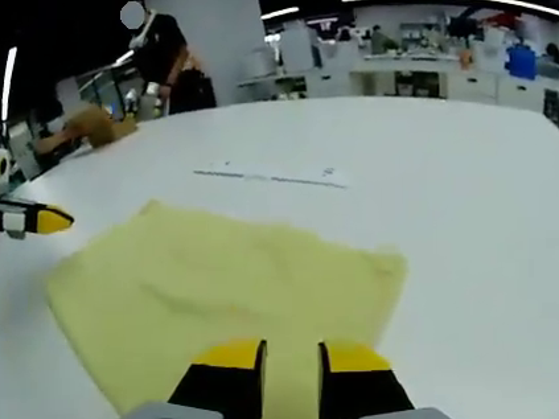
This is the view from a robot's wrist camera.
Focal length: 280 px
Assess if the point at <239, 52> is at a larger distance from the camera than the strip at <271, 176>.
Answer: yes
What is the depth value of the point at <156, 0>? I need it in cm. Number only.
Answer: 234.1
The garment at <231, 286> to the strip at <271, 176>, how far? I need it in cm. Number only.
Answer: 22.4
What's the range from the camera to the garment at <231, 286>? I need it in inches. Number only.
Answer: 8.6
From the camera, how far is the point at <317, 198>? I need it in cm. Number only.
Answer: 33.0
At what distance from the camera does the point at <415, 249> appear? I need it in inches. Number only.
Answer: 8.5
